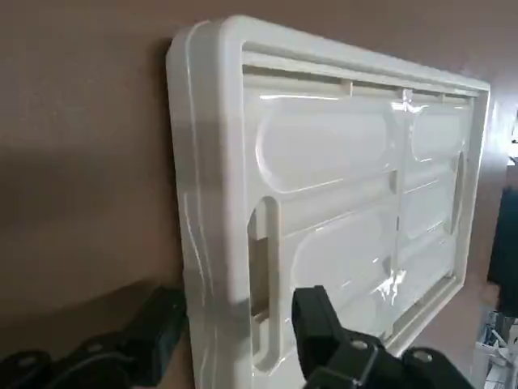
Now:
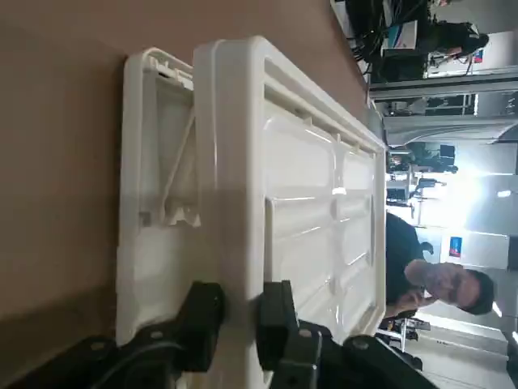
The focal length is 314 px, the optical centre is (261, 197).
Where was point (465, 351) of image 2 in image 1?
out of view
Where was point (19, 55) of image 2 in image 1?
[31, 80]
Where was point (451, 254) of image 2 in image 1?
out of view
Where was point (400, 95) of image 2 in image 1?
out of view
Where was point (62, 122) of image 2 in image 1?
[96, 147]
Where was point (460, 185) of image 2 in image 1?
out of view
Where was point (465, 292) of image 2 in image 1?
out of view
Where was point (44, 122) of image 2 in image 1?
[74, 153]
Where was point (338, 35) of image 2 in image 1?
out of view
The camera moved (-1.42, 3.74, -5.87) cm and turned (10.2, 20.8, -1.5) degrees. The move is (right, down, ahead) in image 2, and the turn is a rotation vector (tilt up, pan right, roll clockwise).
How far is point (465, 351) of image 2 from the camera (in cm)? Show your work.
Same point in image 1: out of view, so can't triangulate
Depth ~ 637.8 cm
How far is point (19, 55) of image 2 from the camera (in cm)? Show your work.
Same point in image 1: (31, 80)
Lens distortion: small
Without the rotation = (31, 80) rotated by (-10.2, -20.8, 1.5) degrees = (-188, 94)
Parallax in x = -188 - 19 = -207 px
Pixels from centre = -188 - 261 = -449 px
Depth = (focal length * move right - pixels from centre * move ahead) / parallax = (314 * (-1.42) - (-449) * (-5.87)) / (-207) = (-445.88 - 2635.63) / (-207) = -3081.51 / (-207) = 14.9 cm
